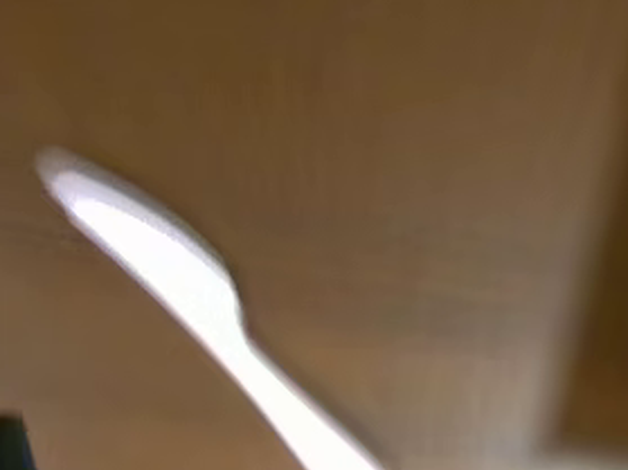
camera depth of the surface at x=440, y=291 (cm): 31
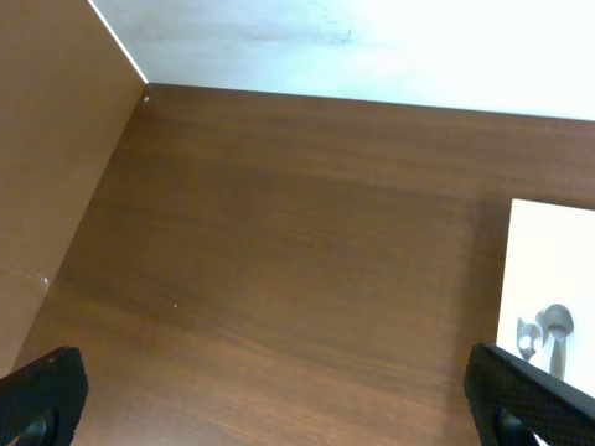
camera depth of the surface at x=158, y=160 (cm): 70
